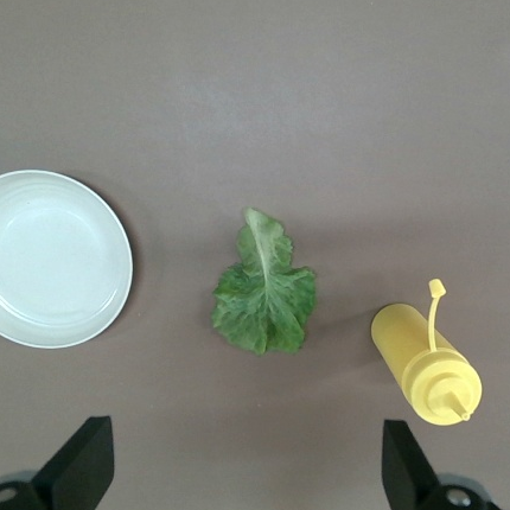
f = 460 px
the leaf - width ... 10.8 cm
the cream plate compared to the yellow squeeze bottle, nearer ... the yellow squeeze bottle
